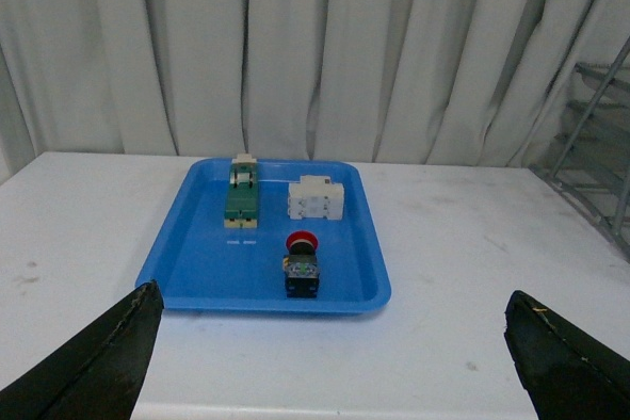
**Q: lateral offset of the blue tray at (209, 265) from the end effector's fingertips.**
Left: 103 millimetres

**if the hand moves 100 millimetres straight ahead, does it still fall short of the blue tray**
Yes

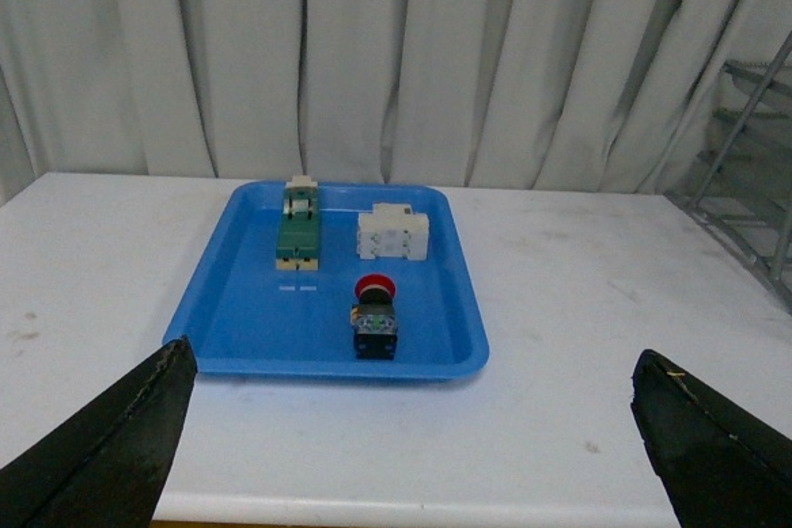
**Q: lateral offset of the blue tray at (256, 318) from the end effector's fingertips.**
Left: 103 millimetres

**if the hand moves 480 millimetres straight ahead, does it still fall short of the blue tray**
No

